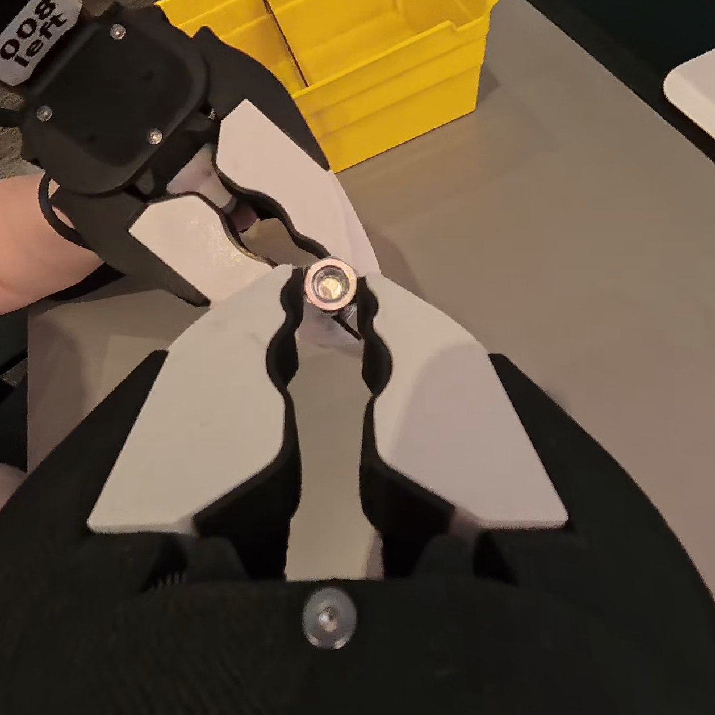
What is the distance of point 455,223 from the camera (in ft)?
1.18

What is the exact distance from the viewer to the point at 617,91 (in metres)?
0.37

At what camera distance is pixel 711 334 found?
0.30 meters

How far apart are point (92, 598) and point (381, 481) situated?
1.59 inches

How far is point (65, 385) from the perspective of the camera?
390 mm

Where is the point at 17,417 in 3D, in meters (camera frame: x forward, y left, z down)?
(0.548, 0.413, 0.067)

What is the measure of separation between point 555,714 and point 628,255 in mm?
341

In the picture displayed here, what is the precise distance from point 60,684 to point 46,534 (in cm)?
2.2

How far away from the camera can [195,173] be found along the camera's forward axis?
17.9cm

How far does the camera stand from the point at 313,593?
0.06m

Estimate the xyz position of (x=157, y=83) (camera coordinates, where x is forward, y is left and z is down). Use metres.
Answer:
(0.151, 0.073, -0.101)

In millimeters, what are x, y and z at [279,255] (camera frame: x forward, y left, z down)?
(389, 70, -93)

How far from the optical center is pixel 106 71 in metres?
0.15

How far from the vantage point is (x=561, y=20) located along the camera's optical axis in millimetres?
405

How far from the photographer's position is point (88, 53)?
14.9 centimetres
